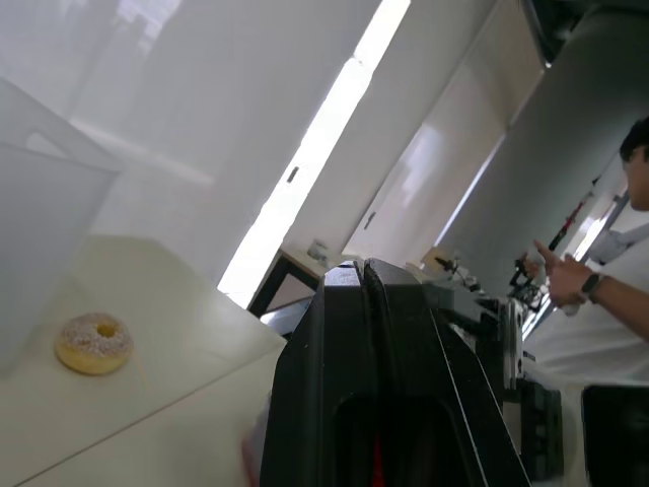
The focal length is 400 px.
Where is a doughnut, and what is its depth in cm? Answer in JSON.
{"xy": [94, 342], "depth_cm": 41.4}
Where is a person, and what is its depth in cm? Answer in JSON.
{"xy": [598, 294], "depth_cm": 83.6}
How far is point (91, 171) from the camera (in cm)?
32.3
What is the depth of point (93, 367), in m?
0.410
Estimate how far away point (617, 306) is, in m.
0.821
